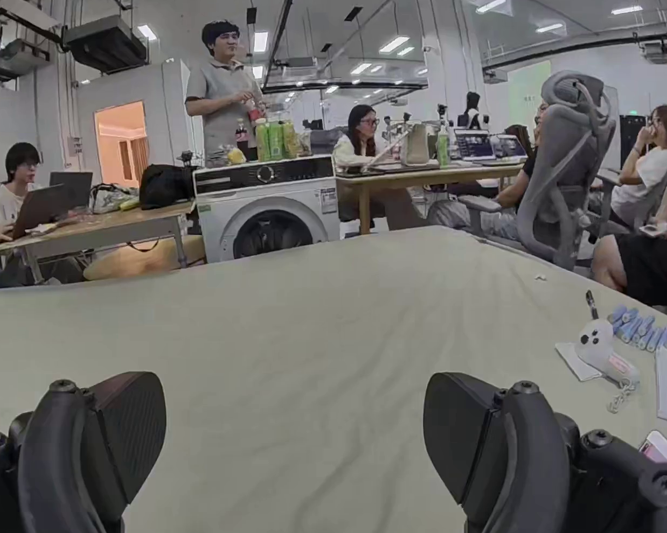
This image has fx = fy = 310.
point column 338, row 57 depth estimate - 7120 millimetres
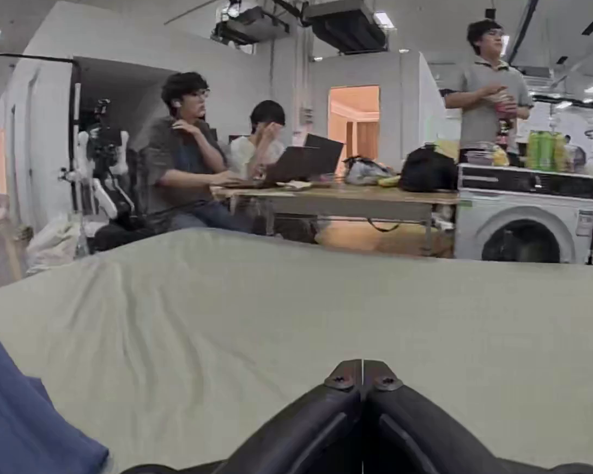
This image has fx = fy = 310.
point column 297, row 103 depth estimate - 5936 millimetres
